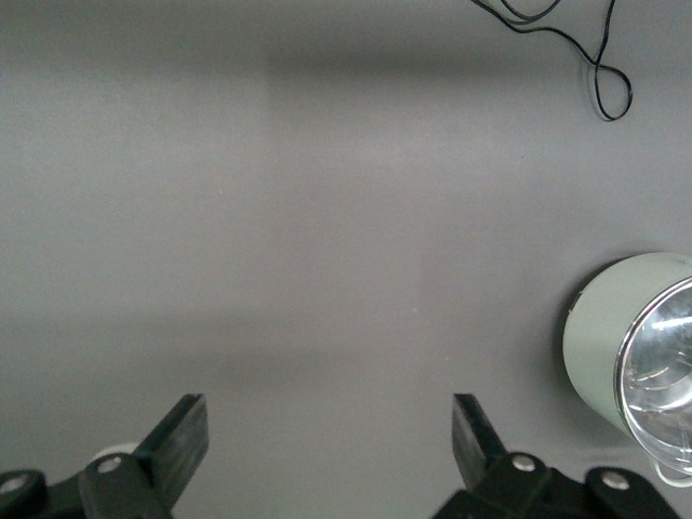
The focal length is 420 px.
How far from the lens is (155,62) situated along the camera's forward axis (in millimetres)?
528

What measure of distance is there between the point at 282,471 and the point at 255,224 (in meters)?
0.368

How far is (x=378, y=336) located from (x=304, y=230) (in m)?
0.181

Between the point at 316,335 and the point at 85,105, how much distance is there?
16.79 inches

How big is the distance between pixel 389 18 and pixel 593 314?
46.0cm

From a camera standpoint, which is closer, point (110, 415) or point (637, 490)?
point (637, 490)

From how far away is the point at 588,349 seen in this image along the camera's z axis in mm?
527

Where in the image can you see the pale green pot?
(606, 346)

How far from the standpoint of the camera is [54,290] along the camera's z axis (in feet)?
1.863

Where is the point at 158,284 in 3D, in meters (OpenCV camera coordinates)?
(-0.261, 0.033, 0.571)

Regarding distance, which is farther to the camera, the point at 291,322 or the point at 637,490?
the point at 291,322

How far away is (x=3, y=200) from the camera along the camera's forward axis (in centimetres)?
54.8

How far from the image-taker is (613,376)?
0.479 m

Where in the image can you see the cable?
(599, 66)

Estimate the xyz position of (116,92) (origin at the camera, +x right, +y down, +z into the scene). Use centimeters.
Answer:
(-29.9, -21.7, 53.2)

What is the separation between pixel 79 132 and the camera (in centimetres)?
53.8

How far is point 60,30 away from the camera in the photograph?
520mm

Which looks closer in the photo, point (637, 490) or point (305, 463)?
point (637, 490)

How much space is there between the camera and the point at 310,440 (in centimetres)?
61.2
